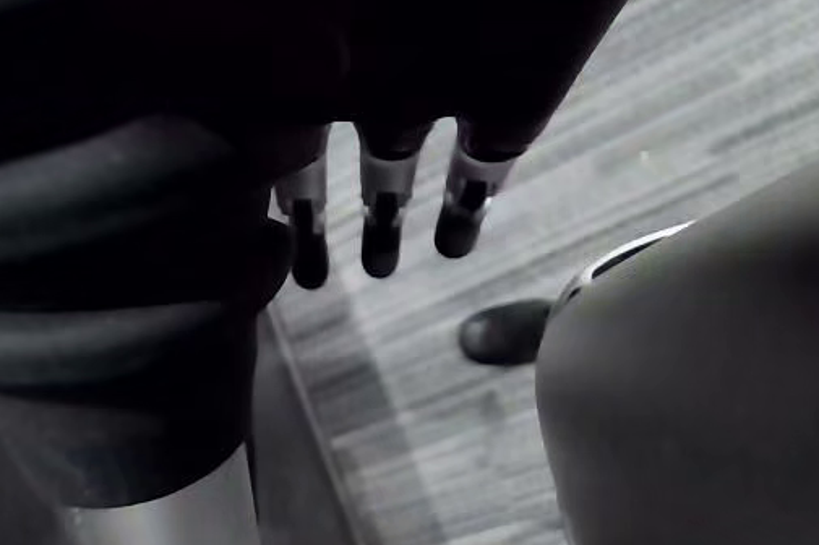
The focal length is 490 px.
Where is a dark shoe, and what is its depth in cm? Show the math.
Position in the image: (500, 334)
Edge pixels: (505, 305), (505, 365)
Apparent size = 365 - 305 = 60 px
Actual size: about 6.9 cm
Distance from the camera = focal length * actual size / apparent size = 490 * 6.9 / 60 = 56.4 cm
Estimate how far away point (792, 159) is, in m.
0.50
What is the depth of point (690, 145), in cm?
52.2
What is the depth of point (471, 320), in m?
0.57
